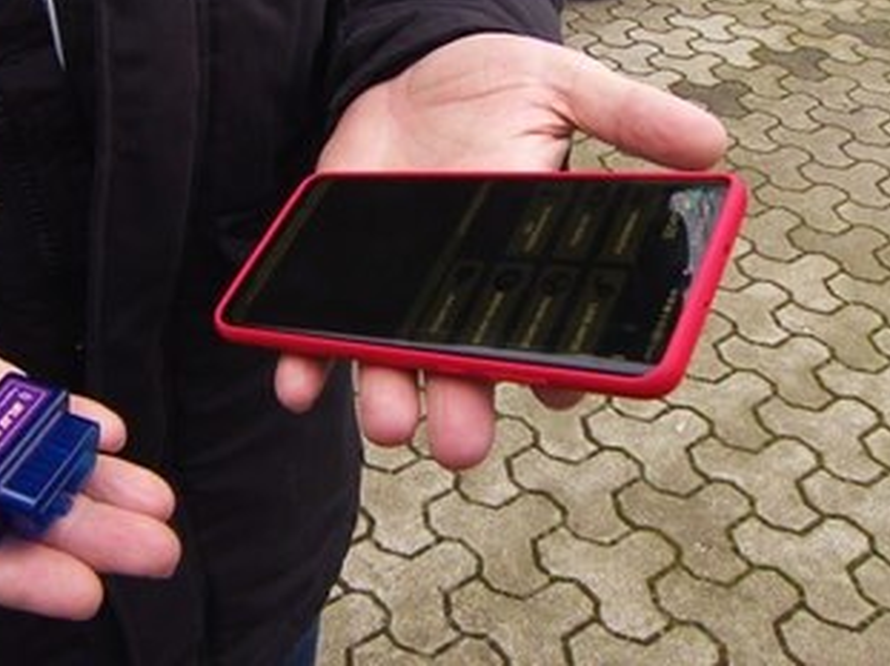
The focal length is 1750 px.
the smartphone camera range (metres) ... 0.598
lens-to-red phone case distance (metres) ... 0.538
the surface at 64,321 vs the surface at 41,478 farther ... surface at 64,321
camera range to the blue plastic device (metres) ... 0.491
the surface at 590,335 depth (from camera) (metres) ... 0.554
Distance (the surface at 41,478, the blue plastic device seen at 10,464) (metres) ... 0.013
